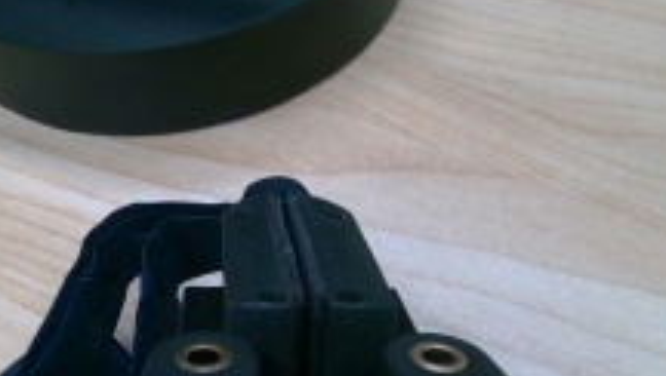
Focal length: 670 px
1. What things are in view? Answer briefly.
A dark round-edged object, a black gripper, a light wooden surface
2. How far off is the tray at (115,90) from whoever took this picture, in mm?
161
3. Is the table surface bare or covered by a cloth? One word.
Bare
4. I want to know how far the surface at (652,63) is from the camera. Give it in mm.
191
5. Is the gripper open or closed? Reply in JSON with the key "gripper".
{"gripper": "closed"}
